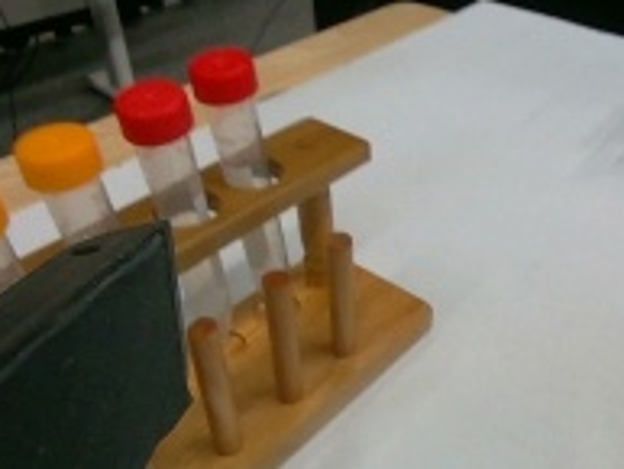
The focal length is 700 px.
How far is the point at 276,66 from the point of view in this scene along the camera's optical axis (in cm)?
60.9

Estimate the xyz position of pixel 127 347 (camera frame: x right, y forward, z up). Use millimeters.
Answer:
(-19, 82, -12)

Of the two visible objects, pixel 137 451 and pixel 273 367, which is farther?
pixel 273 367

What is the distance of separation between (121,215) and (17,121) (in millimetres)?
1757

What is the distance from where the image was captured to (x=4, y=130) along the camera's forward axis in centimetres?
184.4

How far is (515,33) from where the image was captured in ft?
1.96

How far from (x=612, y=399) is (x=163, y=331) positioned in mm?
237

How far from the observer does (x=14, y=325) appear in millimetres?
71

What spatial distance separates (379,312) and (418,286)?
42 mm

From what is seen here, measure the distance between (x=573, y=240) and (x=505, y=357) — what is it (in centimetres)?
9.6

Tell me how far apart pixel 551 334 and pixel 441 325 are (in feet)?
0.17

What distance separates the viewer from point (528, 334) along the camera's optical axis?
1.006 ft

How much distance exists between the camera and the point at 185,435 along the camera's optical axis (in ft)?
0.87

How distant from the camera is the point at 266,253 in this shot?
0.29 meters

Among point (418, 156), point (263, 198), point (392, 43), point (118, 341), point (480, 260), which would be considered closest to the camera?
point (118, 341)

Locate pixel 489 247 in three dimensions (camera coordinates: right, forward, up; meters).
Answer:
(0.093, 0.359, -0.007)

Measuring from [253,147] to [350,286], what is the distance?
62 millimetres

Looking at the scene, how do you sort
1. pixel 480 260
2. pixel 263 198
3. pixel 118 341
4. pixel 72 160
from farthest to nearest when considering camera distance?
pixel 480 260
pixel 263 198
pixel 72 160
pixel 118 341

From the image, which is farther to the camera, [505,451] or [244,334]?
[244,334]

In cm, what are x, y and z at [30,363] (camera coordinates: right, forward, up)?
(-2.4, 6.8, -1.1)

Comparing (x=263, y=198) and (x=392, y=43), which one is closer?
(x=263, y=198)

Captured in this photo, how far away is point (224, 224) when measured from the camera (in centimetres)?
24.7

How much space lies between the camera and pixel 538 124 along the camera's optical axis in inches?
18.21
